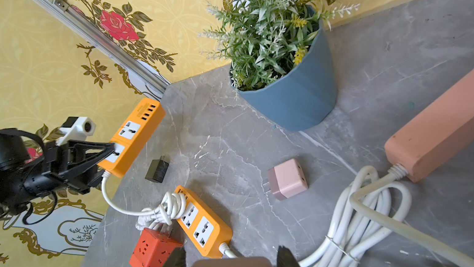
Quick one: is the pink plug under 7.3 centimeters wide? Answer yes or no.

yes

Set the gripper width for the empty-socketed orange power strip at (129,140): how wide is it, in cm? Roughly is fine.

6 centimeters

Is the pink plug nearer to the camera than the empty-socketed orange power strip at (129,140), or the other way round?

the pink plug

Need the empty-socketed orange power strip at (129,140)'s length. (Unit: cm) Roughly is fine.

15 centimeters

